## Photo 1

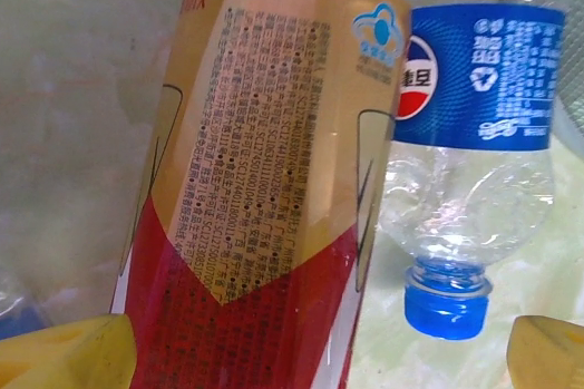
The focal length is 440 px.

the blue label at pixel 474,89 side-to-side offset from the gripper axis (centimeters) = right 4
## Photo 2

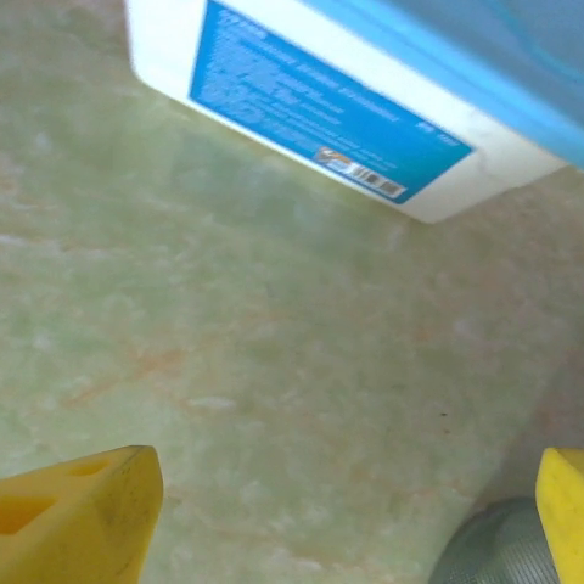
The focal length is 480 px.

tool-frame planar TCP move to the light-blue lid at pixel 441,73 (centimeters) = right 4, then up 5
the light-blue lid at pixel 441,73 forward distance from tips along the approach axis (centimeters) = 18
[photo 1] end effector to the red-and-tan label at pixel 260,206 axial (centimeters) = 1
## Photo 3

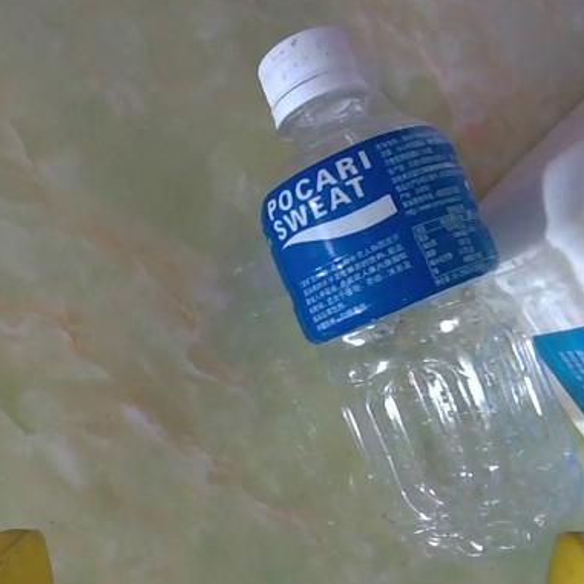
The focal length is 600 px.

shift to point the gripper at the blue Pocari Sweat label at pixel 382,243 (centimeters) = right 2, then up 2
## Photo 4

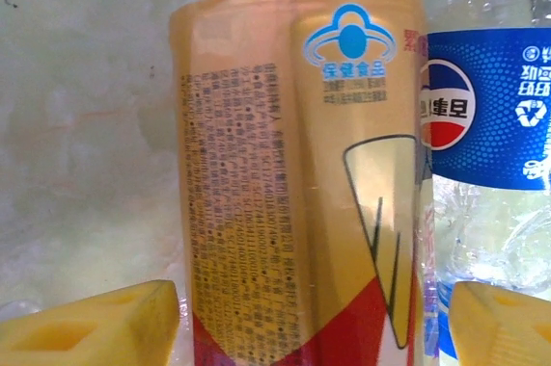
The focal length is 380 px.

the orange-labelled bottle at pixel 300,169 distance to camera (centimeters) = 7
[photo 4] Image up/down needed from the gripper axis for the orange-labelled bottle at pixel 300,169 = up
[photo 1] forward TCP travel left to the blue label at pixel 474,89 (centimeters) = 5
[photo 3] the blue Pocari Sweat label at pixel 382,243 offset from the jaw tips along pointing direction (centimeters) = 8
